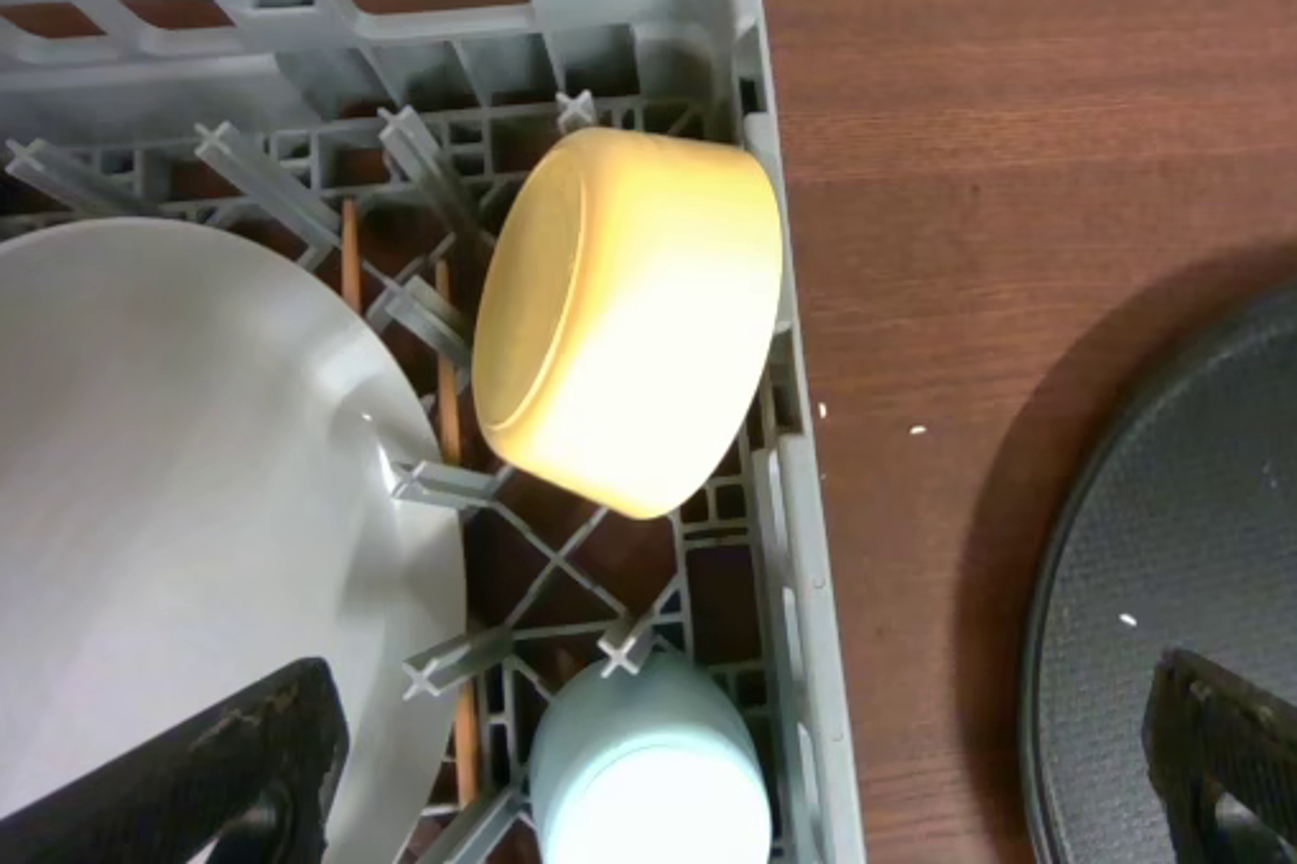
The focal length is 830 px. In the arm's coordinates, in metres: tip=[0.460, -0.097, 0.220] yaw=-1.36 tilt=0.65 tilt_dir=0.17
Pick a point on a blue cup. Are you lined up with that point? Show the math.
Blue cup: at (653, 768)
Spot straight below the gripper: (726, 612)
Offset right in the image ≈ -0.018 m
Offset up in the image ≈ -0.033 m
Image right, in the arm's axes = (cos(yaw), sin(yaw)) = (cos(-1.36), sin(-1.36)) = (0.209, -0.978)
Image up, in the arm's axes = (-sin(yaw), cos(yaw)) = (0.978, 0.209)
Move = offset right × image right + offset up × image up = -0.018 × (0.209, -0.978) + (-0.033) × (0.978, 0.209) = (-0.036, 0.011) m
New position = tip + move = (0.460, -0.097) + (-0.036, 0.011) = (0.424, -0.086) m
Length of the move = √((-0.036)² + 0.011²) = 0.038 m
Lined up (within 0.02 m)? 0.038 ≥ 0.02, so no
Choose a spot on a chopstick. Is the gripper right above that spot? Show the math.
Chopstick: at (350, 258)
Spot straight below the gripper: (726, 612)
Offset right in the image ≈ -0.148 m
Offset up in the image ≈ 0.132 m
Image right, in the arm's axes = (cos(yaw), sin(yaw)) = (cos(-1.36), sin(-1.36)) = (0.209, -0.978)
Image up, in the arm's axes = (-sin(yaw), cos(yaw)) = (0.978, 0.209)
Move = offset right × image right + offset up × image up = -0.148 × (0.209, -0.978) + 0.132 × (0.978, 0.209) = (0.098, 0.172) m
New position = tip + move = (0.460, -0.097) + (0.098, 0.172) = (0.558, 0.075) m
Length of the move = √(0.098² + 0.172²) = 0.198 m
Lined up (within 0.02 m)? 0.198 ≥ 0.02, so no
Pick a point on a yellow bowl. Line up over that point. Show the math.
Yellow bowl: at (628, 317)
Spot straight below the gripper: (726, 612)
Offset right in the image ≈ -0.026 m
Offset up in the image ≈ 0.075 m
Image right, in the arm's axes = (cos(yaw), sin(yaw)) = (cos(-1.36), sin(-1.36)) = (0.209, -0.978)
Image up, in the arm's axes = (-sin(yaw), cos(yaw)) = (0.978, 0.209)
Move = offset right × image right + offset up × image up = -0.026 × (0.209, -0.978) + 0.075 × (0.978, 0.209) = (0.068, 0.041) m
New position = tip + move = (0.460, -0.097) + (0.068, 0.041) = (0.528, -0.056) m
Length of the move = √(0.068² + 0.041²) = 0.079 m
Lined up before moving (within 0.02 m)? 0.079 ≥ 0.02, so no
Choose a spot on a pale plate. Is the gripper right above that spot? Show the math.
Pale plate: at (164, 533)
Spot straight below the gripper: (726, 612)
Offset right in the image ≈ -0.147 m
Offset up in the image ≈ 0.022 m
Image right, in the arm's axes = (cos(yaw), sin(yaw)) = (cos(-1.36), sin(-1.36)) = (0.209, -0.978)
Image up, in the arm's axes = (-sin(yaw), cos(yaw)) = (0.978, 0.209)
Move = offset right × image right + offset up × image up = -0.147 × (0.209, -0.978) + 0.022 × (0.978, 0.209) = (-0.009, 0.148) m
New position = tip + move = (0.460, -0.097) + (-0.009, 0.148) = (0.451, 0.051) m
Length of the move = √((-0.009)² + 0.148²) = 0.148 m
Lined up (within 0.02 m)? 0.148 ≥ 0.02, so no
